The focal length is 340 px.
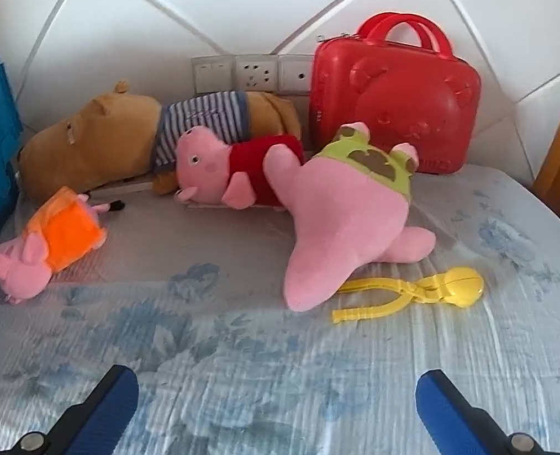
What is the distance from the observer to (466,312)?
385mm

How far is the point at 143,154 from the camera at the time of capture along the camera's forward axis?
1.645 feet

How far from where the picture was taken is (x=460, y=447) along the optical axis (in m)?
0.068

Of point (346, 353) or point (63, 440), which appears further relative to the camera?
point (346, 353)

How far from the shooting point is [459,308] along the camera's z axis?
388 millimetres

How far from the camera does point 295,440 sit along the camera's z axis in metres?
0.274

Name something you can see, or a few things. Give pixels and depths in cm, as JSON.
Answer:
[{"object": "tablecloth", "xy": [253, 452], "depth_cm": 26.4}]

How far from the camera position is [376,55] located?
0.468m

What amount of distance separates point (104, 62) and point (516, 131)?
94.7 cm

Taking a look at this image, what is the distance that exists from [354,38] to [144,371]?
56.1 centimetres

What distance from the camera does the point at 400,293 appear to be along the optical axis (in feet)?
1.268

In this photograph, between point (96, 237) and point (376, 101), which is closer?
point (96, 237)

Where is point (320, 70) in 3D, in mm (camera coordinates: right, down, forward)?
(66, -261, 516)

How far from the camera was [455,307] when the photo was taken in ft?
1.278

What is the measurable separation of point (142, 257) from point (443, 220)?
0.468 m

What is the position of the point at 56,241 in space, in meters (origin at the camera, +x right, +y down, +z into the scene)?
(-0.294, 0.009, 0.379)

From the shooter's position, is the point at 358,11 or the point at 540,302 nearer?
the point at 540,302

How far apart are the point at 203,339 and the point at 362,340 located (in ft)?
0.583
